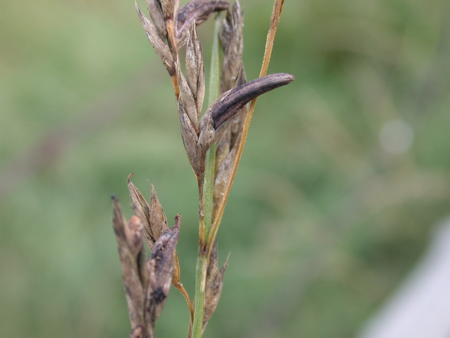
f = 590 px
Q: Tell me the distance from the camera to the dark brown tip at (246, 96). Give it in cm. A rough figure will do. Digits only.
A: 7
